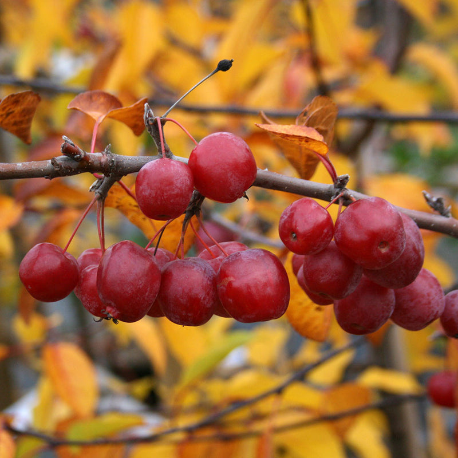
### The orange leaf at pixel <306, 311> nearer to the lens than the cluster of crab apples at pixel <161, 269>? (yes/no)
No

### From this vantage point, how far off is the green leaf at pixel <214, 356>? Say it as you would aloud.
Three hundred fifty-seven millimetres

### Is the brown branch at pixel <201, 422> further away from the camera than the crab apple at pixel <127, 281>? (yes/no)
Yes

### How big is the depth gap between point <146, 46> and point <434, 386>? Say it as you would aloud.
One hundred sixteen millimetres

